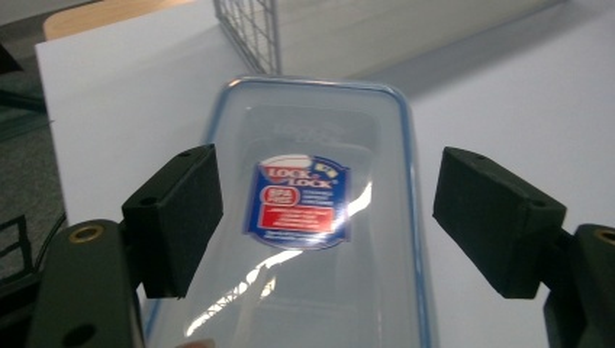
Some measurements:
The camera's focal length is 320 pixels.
<question>Which is closer: the spot at (x=506, y=192), the spot at (x=251, y=138)?</question>
<answer>Of the spot at (x=506, y=192) and the spot at (x=251, y=138), nearest the camera position is the spot at (x=506, y=192).</answer>
<question>Give a pixel on any container, and its distance along the optical axis in meters.</question>
<answer>(x=319, y=145), 0.190 m</answer>
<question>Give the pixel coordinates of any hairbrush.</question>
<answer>I can't find the hairbrush in this picture.</answer>
